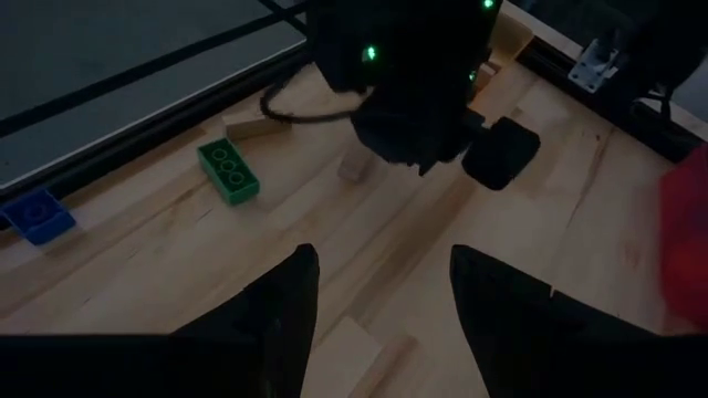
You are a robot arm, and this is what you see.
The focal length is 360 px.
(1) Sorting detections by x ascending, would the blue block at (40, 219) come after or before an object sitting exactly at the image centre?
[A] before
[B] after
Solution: A
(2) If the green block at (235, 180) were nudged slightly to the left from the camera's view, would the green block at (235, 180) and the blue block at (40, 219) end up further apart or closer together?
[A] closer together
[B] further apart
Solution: A
